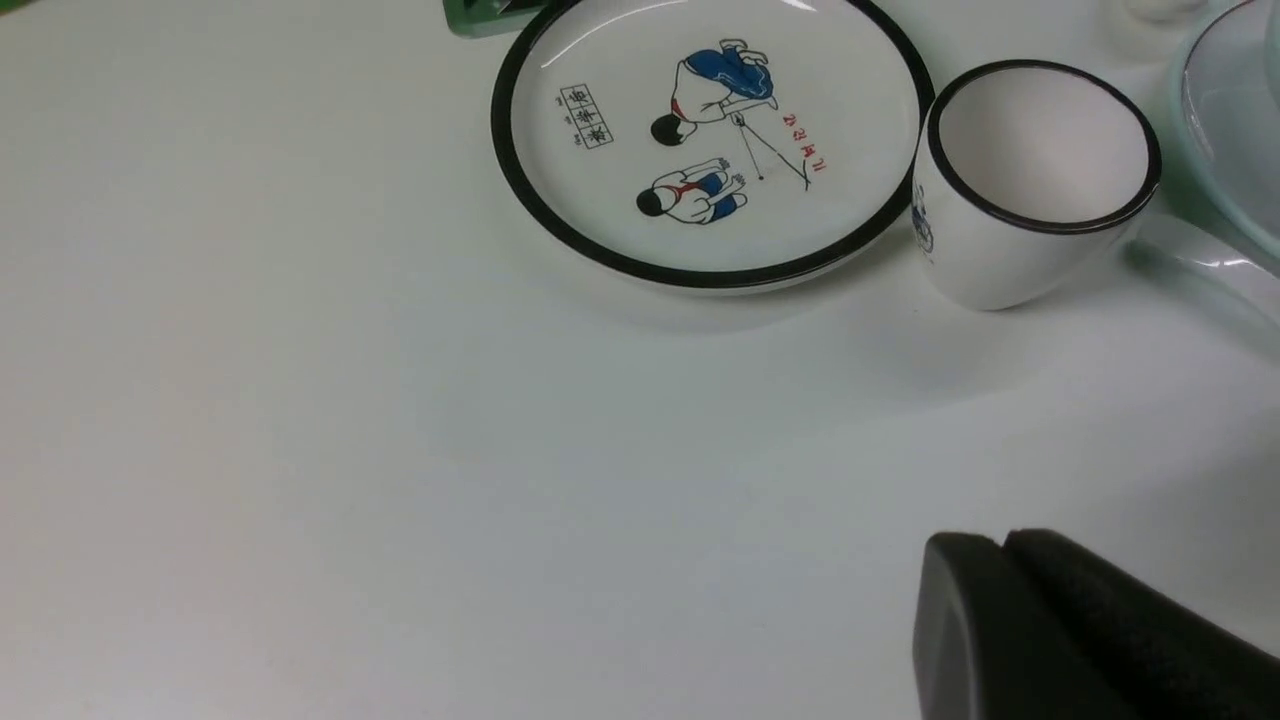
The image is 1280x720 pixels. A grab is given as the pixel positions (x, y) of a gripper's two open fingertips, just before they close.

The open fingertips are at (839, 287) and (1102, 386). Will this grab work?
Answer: No

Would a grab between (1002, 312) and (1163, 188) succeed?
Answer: Yes

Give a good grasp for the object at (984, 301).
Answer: [[900, 143], [1139, 244]]

